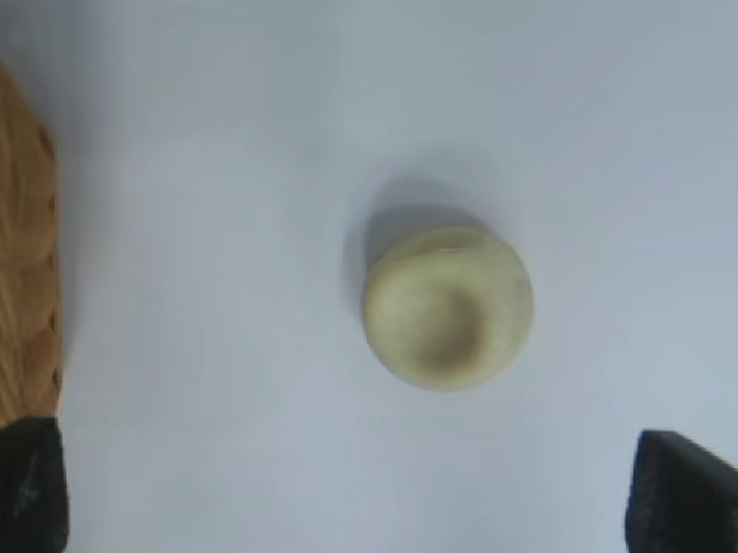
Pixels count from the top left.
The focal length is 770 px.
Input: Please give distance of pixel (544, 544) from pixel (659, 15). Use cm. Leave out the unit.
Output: 20.5
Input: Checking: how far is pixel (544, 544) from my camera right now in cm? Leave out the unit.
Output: 31.5
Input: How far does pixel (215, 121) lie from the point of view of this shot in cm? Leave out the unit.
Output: 28.4
